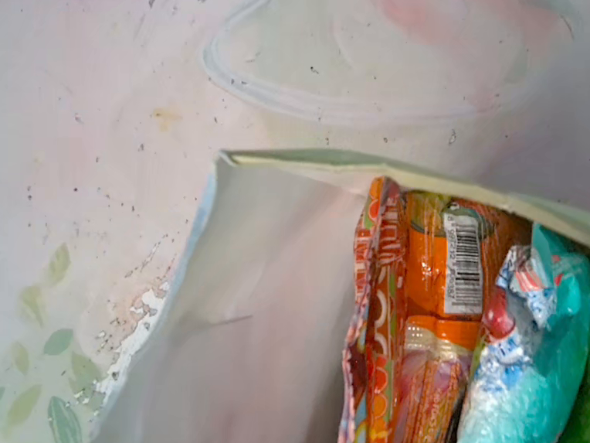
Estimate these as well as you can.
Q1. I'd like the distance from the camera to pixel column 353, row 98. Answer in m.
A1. Pixel column 353, row 98 sits 0.374 meters from the camera.

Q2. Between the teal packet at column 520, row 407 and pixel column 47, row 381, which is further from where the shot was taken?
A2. Between the teal packet at column 520, row 407 and pixel column 47, row 381, the one that lies farther from the camera is pixel column 47, row 381.

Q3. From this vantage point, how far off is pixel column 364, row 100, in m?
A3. Pixel column 364, row 100 is at a depth of 0.371 meters.

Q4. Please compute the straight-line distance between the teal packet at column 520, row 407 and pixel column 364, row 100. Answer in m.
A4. The distance from the teal packet at column 520, row 407 to pixel column 364, row 100 is 0.259 meters.

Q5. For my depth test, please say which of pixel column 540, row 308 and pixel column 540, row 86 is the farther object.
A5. Seen from the camera, of pixel column 540, row 308 and pixel column 540, row 86 the further one is pixel column 540, row 86.

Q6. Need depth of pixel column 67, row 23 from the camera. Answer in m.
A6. Seen from the camera, pixel column 67, row 23 lies at a depth of 0.471 meters.

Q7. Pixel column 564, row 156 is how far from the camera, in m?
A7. The z-distance from the camera to pixel column 564, row 156 is 0.313 meters.

